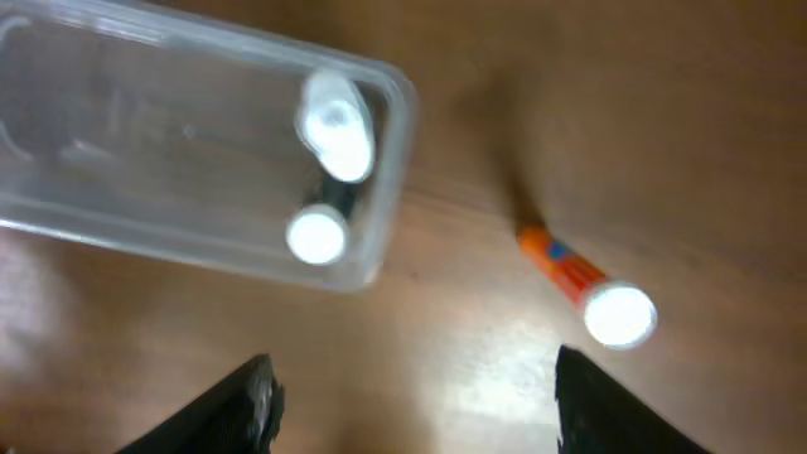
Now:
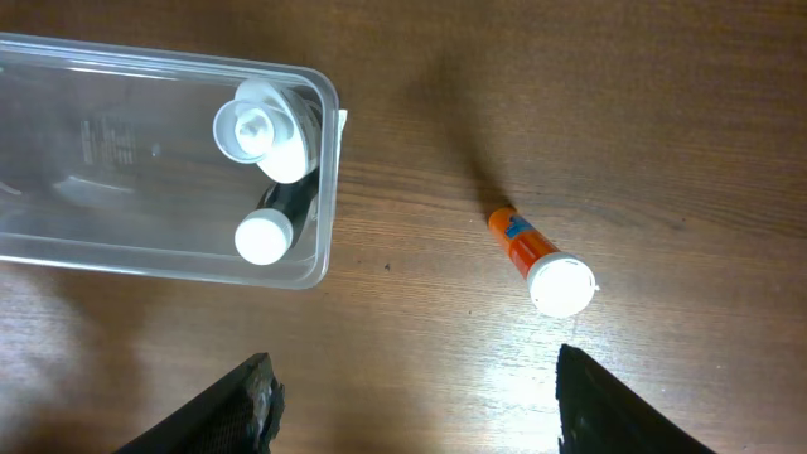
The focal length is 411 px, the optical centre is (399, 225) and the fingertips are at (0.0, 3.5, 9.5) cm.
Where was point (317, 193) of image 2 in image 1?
[371, 195]
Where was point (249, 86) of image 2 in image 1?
[324, 75]
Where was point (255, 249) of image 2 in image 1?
[310, 245]
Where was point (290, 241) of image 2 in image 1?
[346, 241]
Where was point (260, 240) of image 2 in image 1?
[318, 237]
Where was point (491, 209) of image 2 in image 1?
[521, 227]
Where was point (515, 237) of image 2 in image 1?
[559, 258]
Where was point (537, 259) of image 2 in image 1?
[589, 283]
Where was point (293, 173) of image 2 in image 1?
[355, 172]
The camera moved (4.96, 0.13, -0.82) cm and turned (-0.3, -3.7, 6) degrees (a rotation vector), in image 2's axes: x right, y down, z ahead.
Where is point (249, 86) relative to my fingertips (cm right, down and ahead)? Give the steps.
Same point in image 1: (324, 75)
Lens distortion: small
With the camera's turn undone = (324, 75) rotated by (0.3, 3.7, -6) degrees = (336, 81)
Disparity in x = 336 - 249 = 87 px
Pixels from centre = 336 - 399 = -63 px
Depth = (focal length × move right - pixels from centre × move ahead) / disparity = (411 × 4.96 - (-63) × (-0.82)) / 87 = (2038.56 - 51.66) / 87 = 1986.9 / 87 = 22.8 cm
Right of the camera ≈ -8.5 cm
Down from the camera ≈ -7.8 cm
From the fingertips = (right, down, depth) - fingertips = (-8.5, -7.8, 22.8) - (0.0, 3.5, 9.5) = (-8.5, -11.3, 13.3) cm
Between the fingers? no
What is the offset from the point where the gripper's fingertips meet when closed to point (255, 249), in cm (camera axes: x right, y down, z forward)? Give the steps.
Same point in image 1: (310, 245)
Lens distortion: small
With the camera's turn undone = (310, 245) rotated by (0.3, 3.7, -6) degrees = (340, 250)
Disparity in x = 340 - 255 = 85 px
Pixels from centre = 340 - 399 = -59 px
Depth = (focal length × move right - pixels from centre × move ahead) / disparity = (411 × 4.96 - (-59) × (-0.82)) / 85 = (2038.56 - 48.38) / 85 = 1990.18 / 85 = 23.4 cm
Right of the camera = (x - centre x) × depth / focal length = (255 - 399) × 23.4 / 411 = -8.2 cm
Down from the camera = (y - centre y) × depth / focal length = (249 - 225) × 23.4 / 411 = 1.4 cm
From the fingertips = (right, down, depth) - fingertips = (-8.2, 1.4, 23.4) - (0.0, 3.5, 9.5) = (-8.2, -2.1, 13.9) cm
Between the fingers? no
